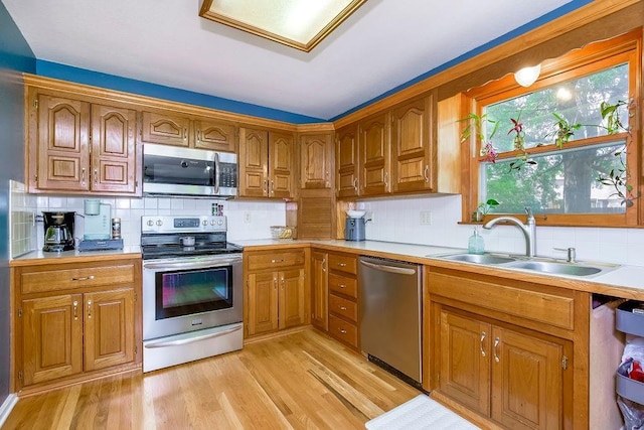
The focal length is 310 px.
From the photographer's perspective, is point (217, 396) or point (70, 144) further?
point (70, 144)

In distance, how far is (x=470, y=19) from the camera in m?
1.99

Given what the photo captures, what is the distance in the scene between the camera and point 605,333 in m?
1.38

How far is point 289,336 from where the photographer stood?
3041 millimetres

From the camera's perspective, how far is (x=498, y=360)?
164 cm

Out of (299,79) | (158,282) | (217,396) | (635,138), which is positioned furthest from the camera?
(299,79)

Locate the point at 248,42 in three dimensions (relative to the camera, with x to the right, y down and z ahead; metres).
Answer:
(-0.53, -1.24, 2.23)

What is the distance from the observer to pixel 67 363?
2131 mm

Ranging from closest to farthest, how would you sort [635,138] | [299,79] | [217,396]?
[635,138], [217,396], [299,79]

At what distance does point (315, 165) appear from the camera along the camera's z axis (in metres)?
3.47

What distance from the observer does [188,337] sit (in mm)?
2504

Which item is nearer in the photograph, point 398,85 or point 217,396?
point 217,396

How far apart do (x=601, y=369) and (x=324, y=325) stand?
2.10m

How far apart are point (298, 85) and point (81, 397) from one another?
9.67ft

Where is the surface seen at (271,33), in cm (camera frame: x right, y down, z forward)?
(-29, -103, 176)

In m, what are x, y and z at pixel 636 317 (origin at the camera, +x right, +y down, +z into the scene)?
(1.26, 0.41, 1.24)

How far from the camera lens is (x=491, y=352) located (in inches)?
65.9

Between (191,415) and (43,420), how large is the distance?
836 millimetres

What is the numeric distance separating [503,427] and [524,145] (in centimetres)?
178

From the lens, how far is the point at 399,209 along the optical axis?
312 centimetres

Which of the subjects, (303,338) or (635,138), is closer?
(635,138)

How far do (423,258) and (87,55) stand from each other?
2.96 meters

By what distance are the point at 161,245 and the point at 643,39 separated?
11.8 feet
